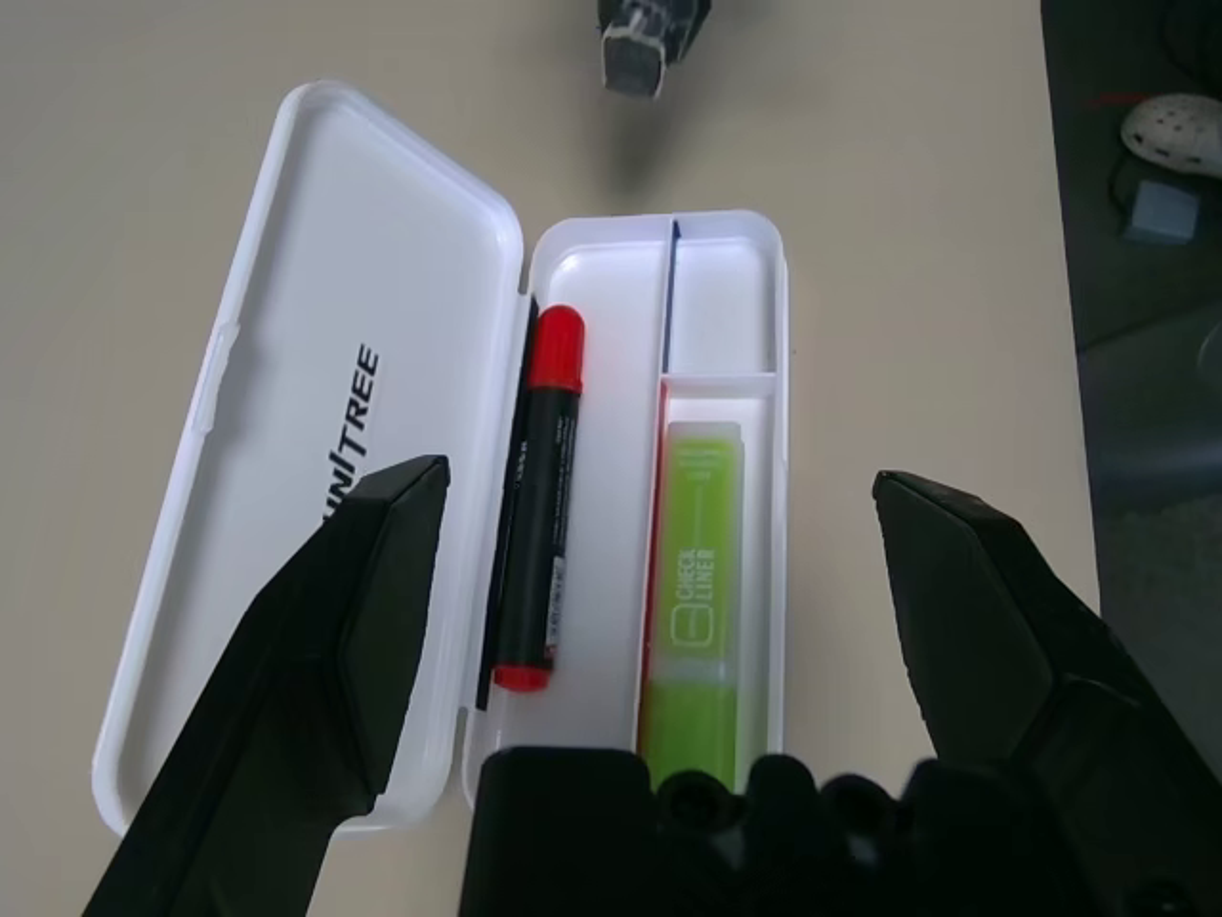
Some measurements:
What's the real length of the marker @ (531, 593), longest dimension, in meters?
0.126 m
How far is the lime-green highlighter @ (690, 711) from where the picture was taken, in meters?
0.204 m
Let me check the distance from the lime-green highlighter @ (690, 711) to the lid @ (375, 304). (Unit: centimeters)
14.7 cm
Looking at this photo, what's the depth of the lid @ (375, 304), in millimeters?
222 mm
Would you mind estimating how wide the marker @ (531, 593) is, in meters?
0.015 m
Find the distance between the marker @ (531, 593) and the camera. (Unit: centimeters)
22.1 cm
